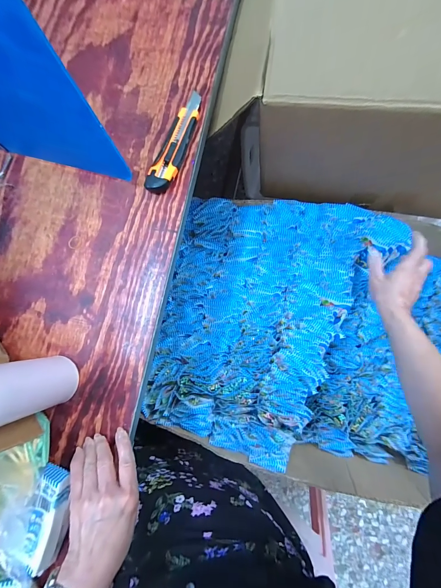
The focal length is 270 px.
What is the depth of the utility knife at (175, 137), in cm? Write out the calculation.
Edges: (200, 95), (151, 192)
Real size across the line of sight ≈ 17.0 cm
Size in pixels = √((200 − 151)² + (192 − 95)²) = 109 px
Depth = focal length × real size ÷ size in pixels = 270 × 17.0 ÷ 109 = 42.1 cm
